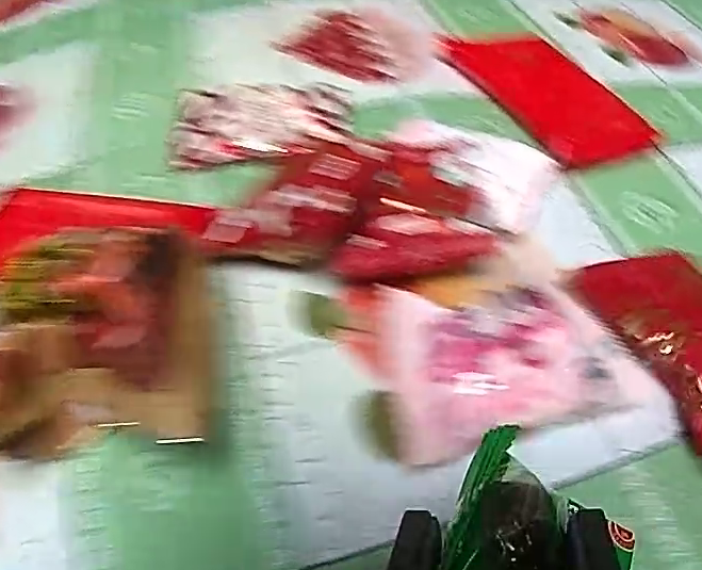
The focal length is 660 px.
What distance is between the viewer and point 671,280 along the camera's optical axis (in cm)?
21.3

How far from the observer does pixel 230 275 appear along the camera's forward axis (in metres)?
0.229

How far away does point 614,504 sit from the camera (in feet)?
0.554

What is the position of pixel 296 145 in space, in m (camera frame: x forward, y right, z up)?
(0.269, -0.024, 0.057)

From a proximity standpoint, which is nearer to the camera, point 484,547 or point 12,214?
point 484,547

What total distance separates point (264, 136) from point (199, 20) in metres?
0.153

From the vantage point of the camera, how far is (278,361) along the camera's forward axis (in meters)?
0.204

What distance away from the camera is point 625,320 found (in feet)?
0.648

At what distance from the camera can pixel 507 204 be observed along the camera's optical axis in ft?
0.768

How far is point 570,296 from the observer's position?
22.2cm

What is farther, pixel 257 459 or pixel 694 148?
pixel 694 148

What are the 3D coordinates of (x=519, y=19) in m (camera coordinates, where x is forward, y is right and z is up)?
(0.381, 0.097, 0.169)

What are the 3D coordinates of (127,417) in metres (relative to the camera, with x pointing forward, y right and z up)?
(0.160, -0.058, -0.032)

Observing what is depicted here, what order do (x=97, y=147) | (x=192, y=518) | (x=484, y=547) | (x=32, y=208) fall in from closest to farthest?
(x=484, y=547)
(x=192, y=518)
(x=32, y=208)
(x=97, y=147)

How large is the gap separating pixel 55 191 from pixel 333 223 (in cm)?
14.0

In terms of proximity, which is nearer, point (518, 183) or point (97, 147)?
point (518, 183)

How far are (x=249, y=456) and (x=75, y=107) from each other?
222 mm

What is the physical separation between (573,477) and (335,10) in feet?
1.021

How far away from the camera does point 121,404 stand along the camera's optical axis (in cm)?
16.2

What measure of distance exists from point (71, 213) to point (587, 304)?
19.0cm

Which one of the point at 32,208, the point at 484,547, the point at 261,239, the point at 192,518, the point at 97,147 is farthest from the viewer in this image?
the point at 97,147

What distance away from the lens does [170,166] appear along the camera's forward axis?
0.892ft

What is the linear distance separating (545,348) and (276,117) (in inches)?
6.18
